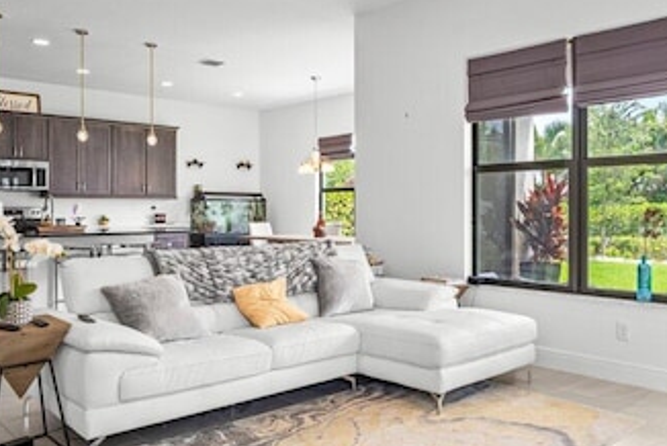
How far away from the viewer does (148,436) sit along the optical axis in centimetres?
351

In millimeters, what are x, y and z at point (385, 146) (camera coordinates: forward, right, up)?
(5922, 498, 724)

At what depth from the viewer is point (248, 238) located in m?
10.4

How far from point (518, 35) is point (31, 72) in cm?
669

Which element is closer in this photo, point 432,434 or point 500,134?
point 432,434

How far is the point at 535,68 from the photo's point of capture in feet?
15.6

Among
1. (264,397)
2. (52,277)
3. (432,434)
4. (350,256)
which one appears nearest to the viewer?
(432,434)

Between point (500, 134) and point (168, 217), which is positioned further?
point (168, 217)

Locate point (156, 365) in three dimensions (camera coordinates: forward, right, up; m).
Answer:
(3.32, -0.88, -0.71)

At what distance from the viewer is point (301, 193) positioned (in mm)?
10881

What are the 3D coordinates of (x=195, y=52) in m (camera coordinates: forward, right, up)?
(7.53, -1.61, 2.02)

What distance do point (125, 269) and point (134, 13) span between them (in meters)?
3.18

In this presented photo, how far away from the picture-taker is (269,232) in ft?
32.3

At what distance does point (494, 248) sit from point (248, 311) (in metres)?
2.16

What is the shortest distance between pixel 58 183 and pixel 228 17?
14.3 ft

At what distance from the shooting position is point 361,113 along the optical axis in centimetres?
614

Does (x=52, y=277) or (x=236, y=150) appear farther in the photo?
(x=236, y=150)

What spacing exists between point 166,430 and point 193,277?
976 millimetres

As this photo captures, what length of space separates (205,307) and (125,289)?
0.58 m

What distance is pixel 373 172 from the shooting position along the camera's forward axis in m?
6.04

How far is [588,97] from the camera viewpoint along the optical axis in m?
4.47

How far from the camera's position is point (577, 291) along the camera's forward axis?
4629mm

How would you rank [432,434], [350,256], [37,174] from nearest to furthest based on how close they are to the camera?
1. [432,434]
2. [350,256]
3. [37,174]
